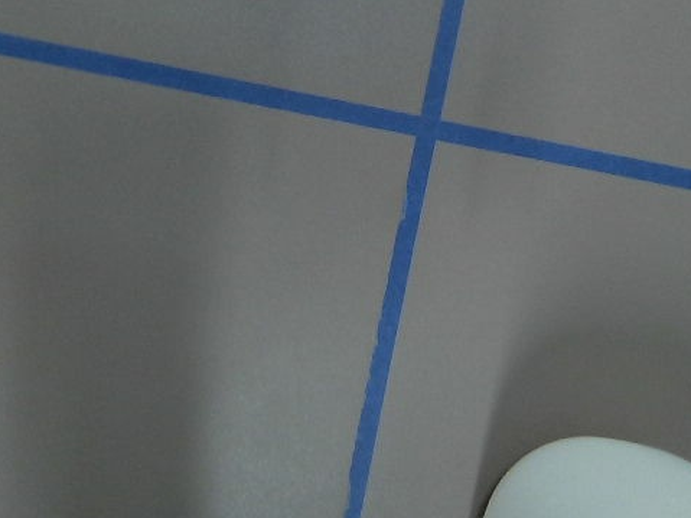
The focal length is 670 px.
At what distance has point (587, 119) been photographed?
0.329m

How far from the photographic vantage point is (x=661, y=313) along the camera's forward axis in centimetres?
34.3

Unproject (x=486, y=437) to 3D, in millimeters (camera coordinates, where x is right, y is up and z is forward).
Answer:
(72, -91, 342)

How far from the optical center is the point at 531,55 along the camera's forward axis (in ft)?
1.064

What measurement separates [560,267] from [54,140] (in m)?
0.253

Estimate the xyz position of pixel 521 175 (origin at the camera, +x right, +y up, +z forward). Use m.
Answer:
(0.087, 0.041, 0.330)

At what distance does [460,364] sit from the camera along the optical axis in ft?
1.107

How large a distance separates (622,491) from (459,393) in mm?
90

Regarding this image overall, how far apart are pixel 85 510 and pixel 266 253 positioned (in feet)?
0.509

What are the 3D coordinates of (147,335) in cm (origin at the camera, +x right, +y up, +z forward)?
(-9.6, -3.7, 32.3)

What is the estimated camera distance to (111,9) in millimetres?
308

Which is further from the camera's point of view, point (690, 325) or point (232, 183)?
point (690, 325)

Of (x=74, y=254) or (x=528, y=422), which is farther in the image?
(x=528, y=422)

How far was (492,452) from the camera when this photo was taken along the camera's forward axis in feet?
1.124

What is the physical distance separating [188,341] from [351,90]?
0.476 feet

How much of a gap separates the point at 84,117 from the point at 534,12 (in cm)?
22.1

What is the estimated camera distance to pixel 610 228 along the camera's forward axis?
1.103 ft

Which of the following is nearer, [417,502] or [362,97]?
[362,97]

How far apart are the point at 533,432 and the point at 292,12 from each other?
0.240 m

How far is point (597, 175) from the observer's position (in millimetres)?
333

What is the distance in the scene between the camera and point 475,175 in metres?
0.328
